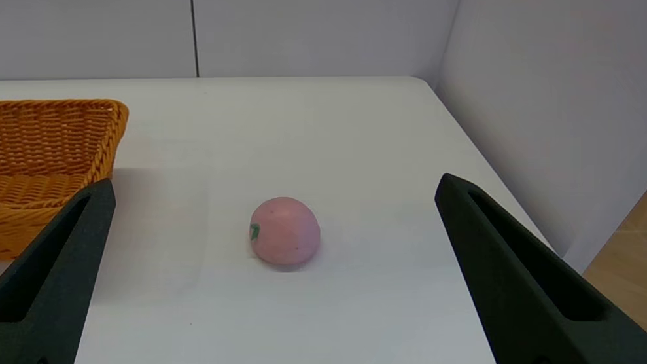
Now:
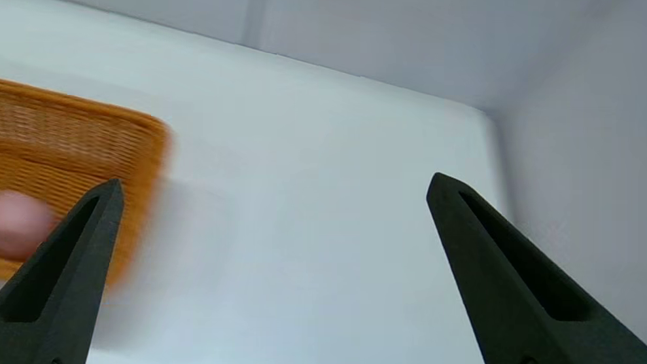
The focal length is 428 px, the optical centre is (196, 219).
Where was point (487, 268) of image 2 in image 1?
on the gripper
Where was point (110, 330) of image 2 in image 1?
hidden
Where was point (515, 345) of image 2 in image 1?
on the gripper
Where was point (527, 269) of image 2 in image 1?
on the gripper
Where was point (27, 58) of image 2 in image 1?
out of view
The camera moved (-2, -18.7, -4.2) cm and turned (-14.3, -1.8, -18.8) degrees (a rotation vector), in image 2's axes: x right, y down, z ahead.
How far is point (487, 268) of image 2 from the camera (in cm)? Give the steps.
Same point in image 1: it moves with the camera, so can't triangulate
Depth by eye ≈ 9.5 cm
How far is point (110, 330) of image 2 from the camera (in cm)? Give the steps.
Same point in image 1: hidden, so can't triangulate
Depth by eye ≈ 44.4 cm
